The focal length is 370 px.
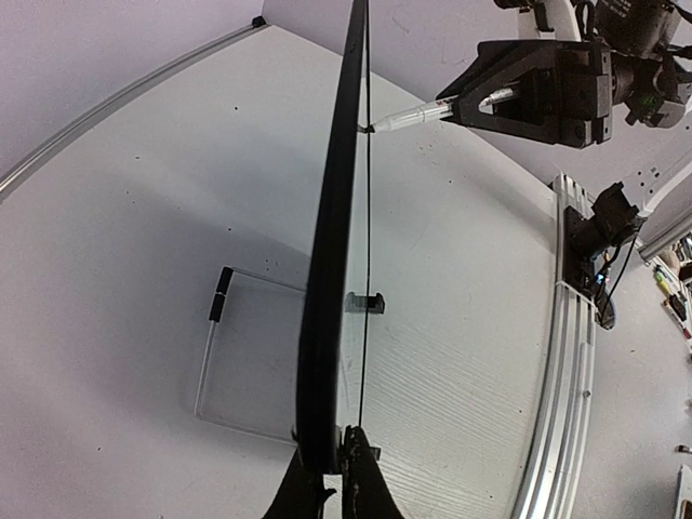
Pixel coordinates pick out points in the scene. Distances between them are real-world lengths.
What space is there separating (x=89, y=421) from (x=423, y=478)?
322 millimetres

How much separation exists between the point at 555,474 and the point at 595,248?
37.8cm

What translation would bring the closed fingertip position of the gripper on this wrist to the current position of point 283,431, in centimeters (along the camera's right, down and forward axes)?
(-4.9, 11.1, 21.2)

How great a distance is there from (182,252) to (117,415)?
18.0 centimetres

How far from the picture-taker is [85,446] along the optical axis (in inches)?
9.45

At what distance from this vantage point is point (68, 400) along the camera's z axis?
0.832 feet

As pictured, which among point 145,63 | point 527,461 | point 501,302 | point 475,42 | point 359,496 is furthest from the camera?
point 475,42

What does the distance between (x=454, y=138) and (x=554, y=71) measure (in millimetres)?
474

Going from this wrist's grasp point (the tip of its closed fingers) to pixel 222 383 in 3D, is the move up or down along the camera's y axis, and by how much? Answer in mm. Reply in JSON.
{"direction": "down", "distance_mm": 68}

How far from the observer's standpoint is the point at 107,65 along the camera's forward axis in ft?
1.42

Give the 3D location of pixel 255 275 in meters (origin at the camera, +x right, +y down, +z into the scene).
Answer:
(-0.085, 0.023, 0.379)

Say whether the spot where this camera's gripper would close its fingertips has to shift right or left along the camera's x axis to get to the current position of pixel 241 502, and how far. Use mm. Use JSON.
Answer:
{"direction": "left", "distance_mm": 83}

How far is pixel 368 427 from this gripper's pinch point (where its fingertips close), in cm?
26.5

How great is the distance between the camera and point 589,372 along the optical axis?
434mm

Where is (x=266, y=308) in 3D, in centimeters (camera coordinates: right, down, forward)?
(-7.1, 5.6, 36.4)

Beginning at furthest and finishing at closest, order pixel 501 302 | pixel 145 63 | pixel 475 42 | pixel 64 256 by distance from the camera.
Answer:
1. pixel 475 42
2. pixel 145 63
3. pixel 501 302
4. pixel 64 256

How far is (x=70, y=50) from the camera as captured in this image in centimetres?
35.5

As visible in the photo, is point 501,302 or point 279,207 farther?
point 501,302

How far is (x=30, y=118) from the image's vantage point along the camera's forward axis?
0.35 m

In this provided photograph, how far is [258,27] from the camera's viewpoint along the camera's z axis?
69.3 centimetres

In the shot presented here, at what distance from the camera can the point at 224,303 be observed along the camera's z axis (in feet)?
1.16

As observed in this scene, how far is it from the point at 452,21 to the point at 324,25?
0.27 m

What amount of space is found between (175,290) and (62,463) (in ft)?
0.68

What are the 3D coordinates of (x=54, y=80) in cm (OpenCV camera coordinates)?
(-38.2, -23.3, 35.8)

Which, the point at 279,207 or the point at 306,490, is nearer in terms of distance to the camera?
the point at 306,490

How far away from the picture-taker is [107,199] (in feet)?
1.21

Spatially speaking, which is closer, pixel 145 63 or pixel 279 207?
pixel 279 207
